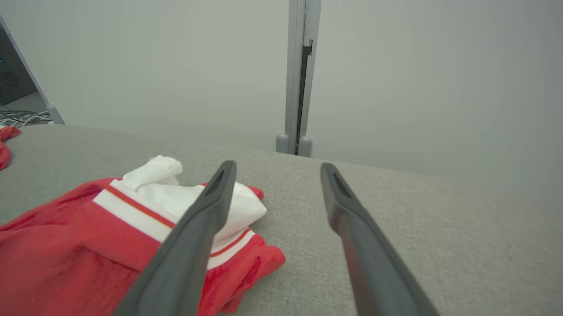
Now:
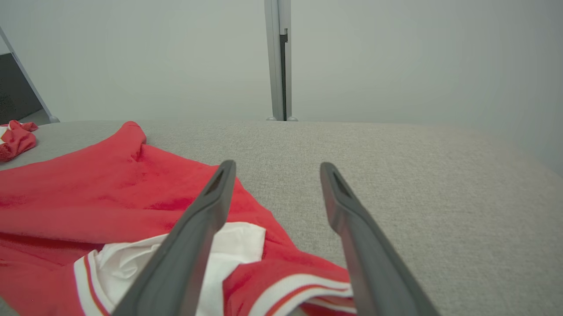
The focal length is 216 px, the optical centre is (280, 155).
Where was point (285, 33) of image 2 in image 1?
[309, 45]
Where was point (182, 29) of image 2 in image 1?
[191, 27]
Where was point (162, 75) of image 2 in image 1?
[166, 75]
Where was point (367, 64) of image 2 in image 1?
[400, 89]
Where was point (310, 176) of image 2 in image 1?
[333, 282]
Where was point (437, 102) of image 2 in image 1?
[474, 141]
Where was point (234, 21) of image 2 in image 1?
[251, 24]
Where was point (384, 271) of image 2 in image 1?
on the gripper
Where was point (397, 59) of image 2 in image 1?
[437, 89]
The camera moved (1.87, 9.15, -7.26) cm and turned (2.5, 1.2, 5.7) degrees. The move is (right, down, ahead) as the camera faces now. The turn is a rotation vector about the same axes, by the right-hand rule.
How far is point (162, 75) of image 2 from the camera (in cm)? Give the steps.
Same point in image 1: (166, 75)
Lens distortion: small
Corrected for the turn = (166, 75) rotated by (-2.5, -1.2, -5.7) degrees = (155, 97)
Parallax in y = 97 - 75 = 22 px
Pixels from centre = 97 - 155 = -58 px
Depth = (focal length · move down - pixels from centre · move ahead) / parallax = (216 · 9.15 - (-58) · (-7.26)) / 22 = (1976.4 - 421.08) / 22 = 1555.32 / 22 = 70.7 cm
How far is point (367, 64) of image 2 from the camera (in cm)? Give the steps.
Same point in image 1: (400, 89)
Lens distortion: small
Corrected for the turn = (400, 89) rotated by (-2.5, -1.2, -5.7) degrees = (386, 89)
Parallax in y = 89 - 64 = 25 px
Pixels from centre = 89 - 155 = -66 px
Depth = (focal length · move down - pixels from centre · move ahead) / parallax = (216 · 9.15 - (-66) · (-7.26)) / 25 = (1976.4 - 479.16) / 25 = 1497.24 / 25 = 59.9 cm
